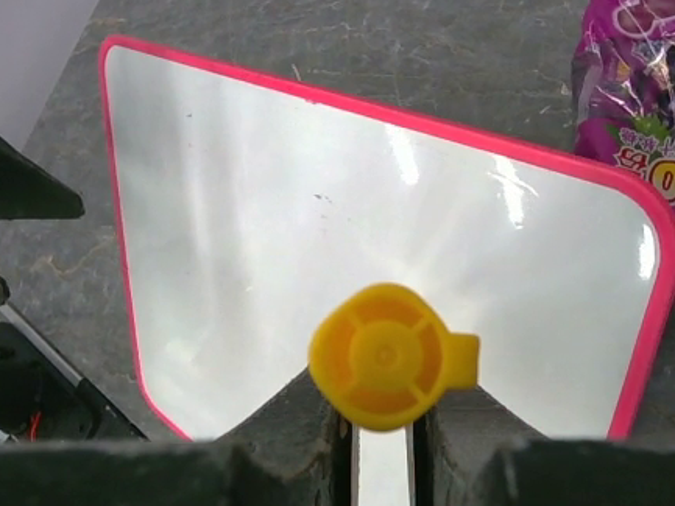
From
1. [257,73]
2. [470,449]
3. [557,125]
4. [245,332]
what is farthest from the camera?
[557,125]

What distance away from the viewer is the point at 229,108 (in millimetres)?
301

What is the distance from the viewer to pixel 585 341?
197mm

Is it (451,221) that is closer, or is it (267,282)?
(451,221)

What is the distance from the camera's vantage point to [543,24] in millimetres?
408

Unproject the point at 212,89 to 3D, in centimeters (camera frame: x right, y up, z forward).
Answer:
(-6.1, 8.1, 30.8)

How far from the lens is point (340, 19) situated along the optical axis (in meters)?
0.515

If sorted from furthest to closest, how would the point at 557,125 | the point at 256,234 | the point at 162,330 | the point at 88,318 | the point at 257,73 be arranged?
the point at 88,318
the point at 162,330
the point at 557,125
the point at 256,234
the point at 257,73

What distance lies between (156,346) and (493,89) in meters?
0.300

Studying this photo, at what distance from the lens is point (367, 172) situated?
0.247m

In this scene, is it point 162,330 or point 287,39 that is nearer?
point 162,330

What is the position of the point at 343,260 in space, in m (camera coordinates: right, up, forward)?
(0.003, -0.003, 0.272)

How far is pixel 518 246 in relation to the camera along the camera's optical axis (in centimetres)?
20.7

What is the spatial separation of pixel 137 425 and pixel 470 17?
42.0 cm

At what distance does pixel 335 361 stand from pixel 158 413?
43.1 cm

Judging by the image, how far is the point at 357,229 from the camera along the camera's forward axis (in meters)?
0.261

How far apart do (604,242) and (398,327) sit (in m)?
0.124

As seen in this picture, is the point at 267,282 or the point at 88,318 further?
the point at 88,318

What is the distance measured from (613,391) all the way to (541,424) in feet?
0.112

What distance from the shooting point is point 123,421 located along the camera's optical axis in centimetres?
53.1

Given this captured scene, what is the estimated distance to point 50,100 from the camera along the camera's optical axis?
2.414ft

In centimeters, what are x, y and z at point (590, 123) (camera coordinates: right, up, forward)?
(13.1, 6.7, 30.5)

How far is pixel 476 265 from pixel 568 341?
43 millimetres
